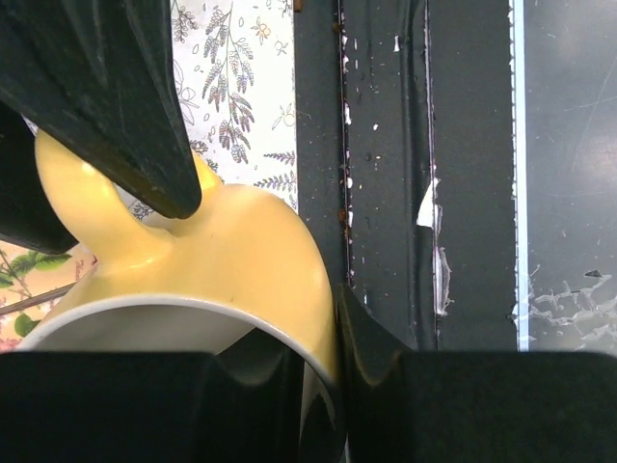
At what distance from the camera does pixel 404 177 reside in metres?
0.292

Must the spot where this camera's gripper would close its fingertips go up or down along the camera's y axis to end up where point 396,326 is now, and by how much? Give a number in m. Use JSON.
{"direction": "down", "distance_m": 0.048}

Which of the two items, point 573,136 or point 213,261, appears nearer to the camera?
point 213,261

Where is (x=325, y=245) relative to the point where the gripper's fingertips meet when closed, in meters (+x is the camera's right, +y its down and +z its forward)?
(0.007, -0.010, 0.148)

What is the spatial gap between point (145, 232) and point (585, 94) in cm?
32.0

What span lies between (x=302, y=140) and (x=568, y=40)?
203 mm

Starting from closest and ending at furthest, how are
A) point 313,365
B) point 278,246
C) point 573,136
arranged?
point 313,365 → point 278,246 → point 573,136

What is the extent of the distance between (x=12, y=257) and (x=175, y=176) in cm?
27.3

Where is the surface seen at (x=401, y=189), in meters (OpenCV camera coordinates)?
(0.066, -0.030, 0.292)

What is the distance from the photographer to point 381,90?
0.954 feet

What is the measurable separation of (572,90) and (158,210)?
0.308 meters

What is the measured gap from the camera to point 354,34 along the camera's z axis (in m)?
0.290

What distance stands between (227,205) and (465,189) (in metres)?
0.216

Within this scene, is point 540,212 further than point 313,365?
Yes

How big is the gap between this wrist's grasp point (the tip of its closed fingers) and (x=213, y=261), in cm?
6.0

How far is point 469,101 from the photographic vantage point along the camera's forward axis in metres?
0.288

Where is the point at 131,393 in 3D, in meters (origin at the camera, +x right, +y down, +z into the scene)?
(-0.014, 0.013, 0.033)

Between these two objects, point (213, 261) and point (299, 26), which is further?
point (299, 26)

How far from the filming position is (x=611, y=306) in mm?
290

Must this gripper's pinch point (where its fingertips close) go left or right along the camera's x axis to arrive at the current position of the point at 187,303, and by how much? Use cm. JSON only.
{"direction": "left", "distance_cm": 3.0}

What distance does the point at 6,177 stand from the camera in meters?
0.100

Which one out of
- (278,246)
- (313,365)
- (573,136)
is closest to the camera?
(313,365)

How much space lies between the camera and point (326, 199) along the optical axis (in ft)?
0.972

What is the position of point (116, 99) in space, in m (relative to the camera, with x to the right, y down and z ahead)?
(-0.035, -0.024, 0.077)

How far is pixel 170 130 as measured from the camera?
92 millimetres

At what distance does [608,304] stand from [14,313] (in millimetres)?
425

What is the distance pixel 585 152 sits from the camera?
287mm
